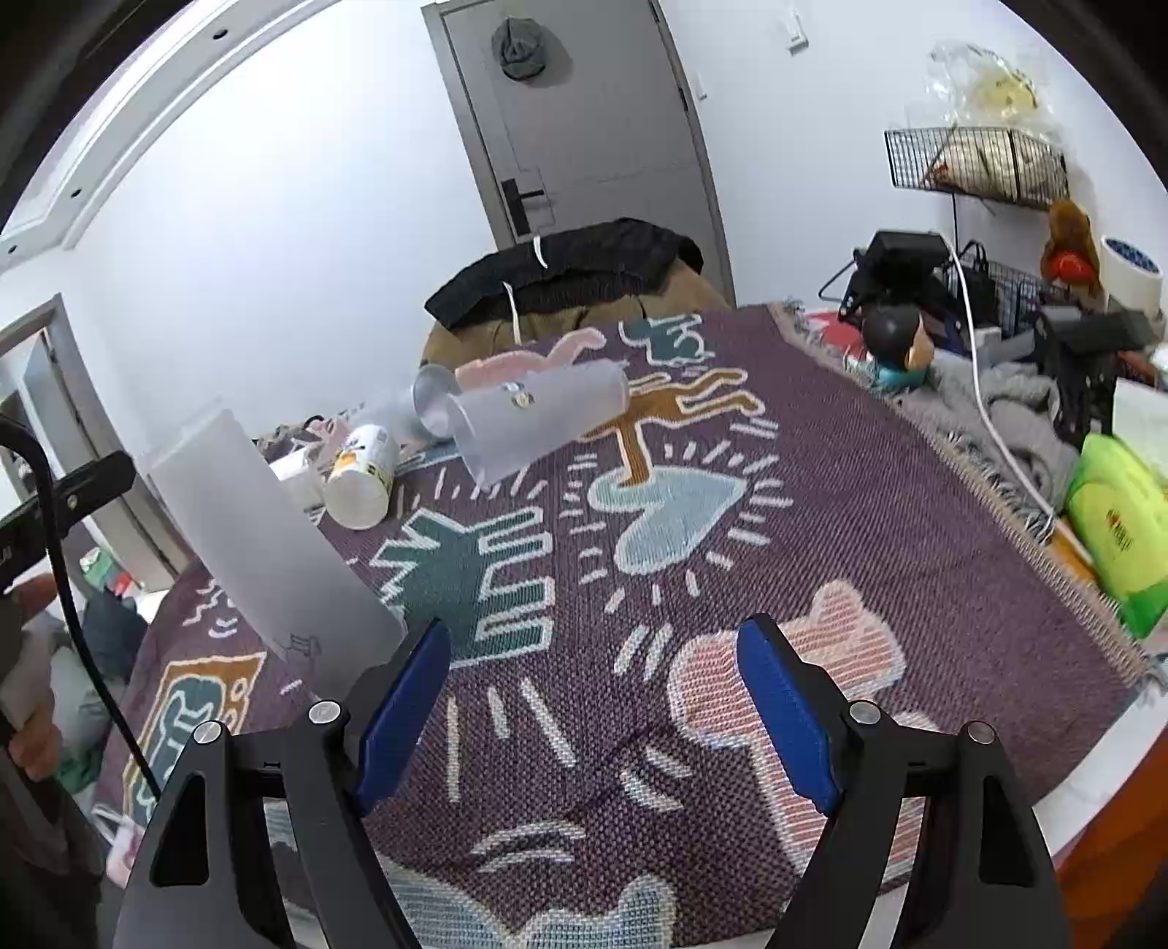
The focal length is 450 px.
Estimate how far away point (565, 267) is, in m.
0.70
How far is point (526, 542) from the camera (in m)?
0.31
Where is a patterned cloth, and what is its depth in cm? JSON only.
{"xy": [593, 789], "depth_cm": 16.5}
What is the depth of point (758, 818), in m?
0.14
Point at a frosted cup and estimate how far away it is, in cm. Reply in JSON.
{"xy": [501, 426], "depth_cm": 33.7}
